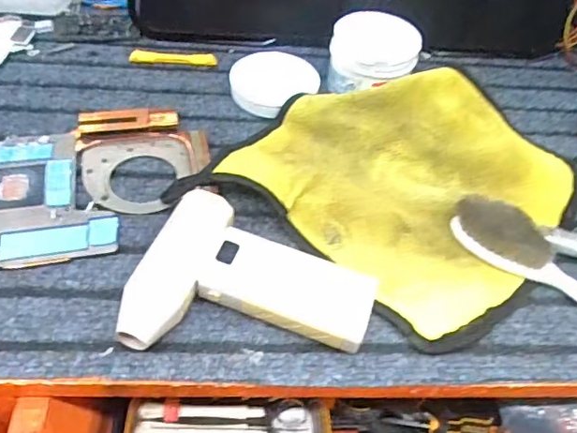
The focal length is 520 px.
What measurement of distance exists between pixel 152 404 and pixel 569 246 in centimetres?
32.4

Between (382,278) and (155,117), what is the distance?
0.745ft

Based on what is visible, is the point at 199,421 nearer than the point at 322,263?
No

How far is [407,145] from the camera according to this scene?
42.4 cm

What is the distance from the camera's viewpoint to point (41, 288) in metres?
0.329

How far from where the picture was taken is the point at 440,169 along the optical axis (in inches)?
16.86

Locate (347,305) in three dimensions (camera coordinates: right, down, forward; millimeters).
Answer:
(35, 53, 317)

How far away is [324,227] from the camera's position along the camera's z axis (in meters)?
0.367

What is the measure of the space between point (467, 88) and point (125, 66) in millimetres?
305

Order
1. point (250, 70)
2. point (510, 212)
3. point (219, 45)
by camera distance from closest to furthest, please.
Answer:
point (510, 212) → point (250, 70) → point (219, 45)

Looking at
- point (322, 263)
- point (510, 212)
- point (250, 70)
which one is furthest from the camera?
point (250, 70)

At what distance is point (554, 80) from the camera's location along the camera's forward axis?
54.2cm

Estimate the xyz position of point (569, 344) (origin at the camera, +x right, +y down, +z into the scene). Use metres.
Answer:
(0.181, 0.082, 0.340)

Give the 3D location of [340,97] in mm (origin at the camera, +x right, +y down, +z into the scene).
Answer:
(43, -98, 431)

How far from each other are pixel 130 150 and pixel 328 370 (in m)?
0.232

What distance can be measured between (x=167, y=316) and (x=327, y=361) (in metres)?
0.099

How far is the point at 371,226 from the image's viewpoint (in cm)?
37.5

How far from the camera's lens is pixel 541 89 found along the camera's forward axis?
52.8 cm

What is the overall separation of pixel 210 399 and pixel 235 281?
12.9 cm

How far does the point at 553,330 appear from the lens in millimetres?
346

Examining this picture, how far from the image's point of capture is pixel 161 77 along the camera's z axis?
19.14 inches

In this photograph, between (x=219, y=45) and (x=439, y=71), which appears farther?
(x=219, y=45)

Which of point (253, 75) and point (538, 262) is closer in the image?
point (538, 262)
